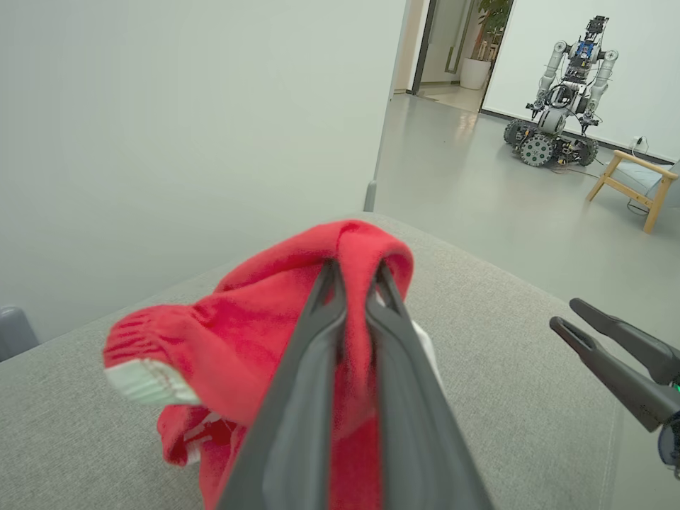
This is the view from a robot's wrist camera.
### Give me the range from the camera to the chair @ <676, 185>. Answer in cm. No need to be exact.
172 centimetres

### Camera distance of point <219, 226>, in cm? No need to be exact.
77 centimetres

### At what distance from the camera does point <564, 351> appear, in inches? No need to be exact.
17 inches

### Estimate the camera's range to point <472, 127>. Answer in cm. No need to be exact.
327 centimetres

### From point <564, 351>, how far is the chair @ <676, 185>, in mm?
2017 millimetres

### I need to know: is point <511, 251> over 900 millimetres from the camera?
Yes

